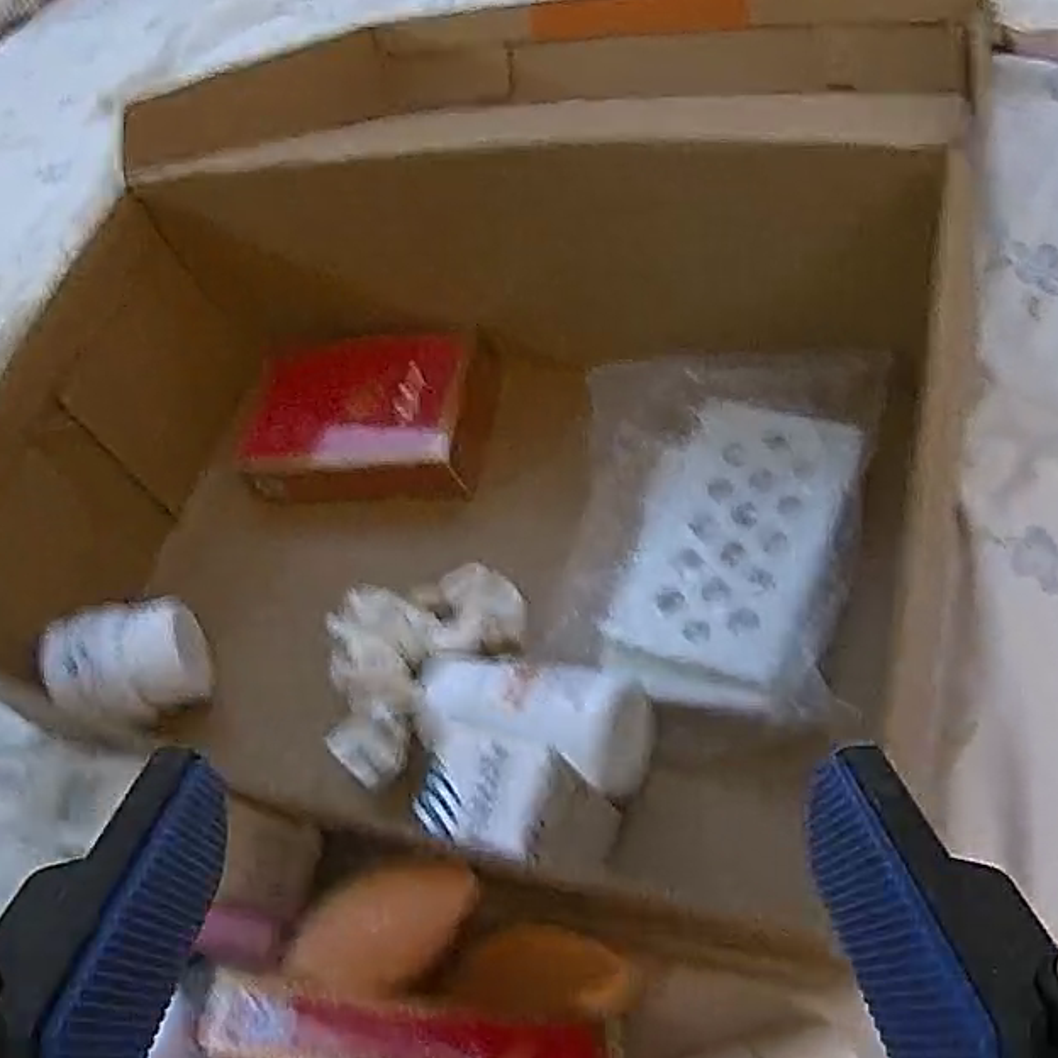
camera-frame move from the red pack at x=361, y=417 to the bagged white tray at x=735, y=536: 11.2 cm to the right, 3.7 cm down and 6.5 cm back
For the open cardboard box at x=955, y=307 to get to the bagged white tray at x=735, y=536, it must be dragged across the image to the left.
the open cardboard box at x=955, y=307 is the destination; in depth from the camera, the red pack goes closer
